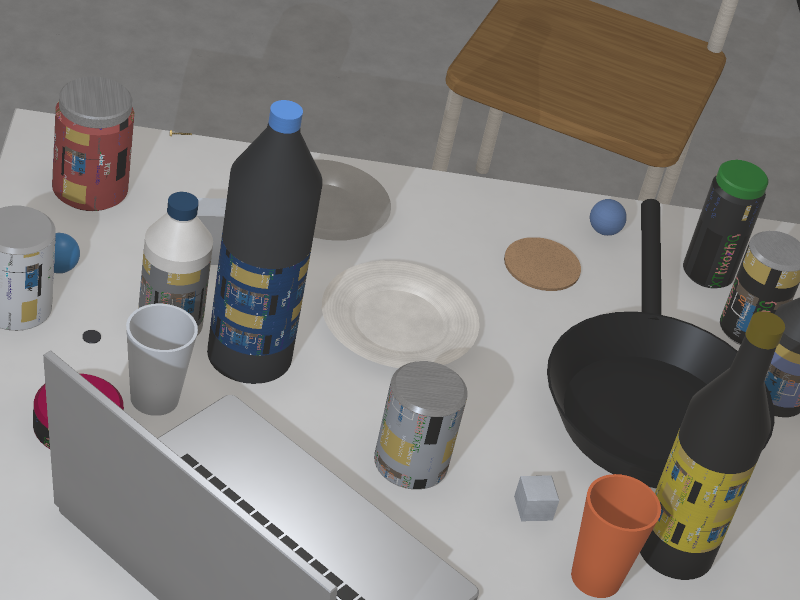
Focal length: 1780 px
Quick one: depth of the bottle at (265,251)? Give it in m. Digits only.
1.69
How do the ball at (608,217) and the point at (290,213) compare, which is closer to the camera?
point at (290,213)
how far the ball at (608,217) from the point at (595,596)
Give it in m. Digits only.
0.54
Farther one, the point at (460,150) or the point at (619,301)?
point at (460,150)
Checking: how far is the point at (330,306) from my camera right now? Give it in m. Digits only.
1.89
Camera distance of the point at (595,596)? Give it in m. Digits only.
1.67
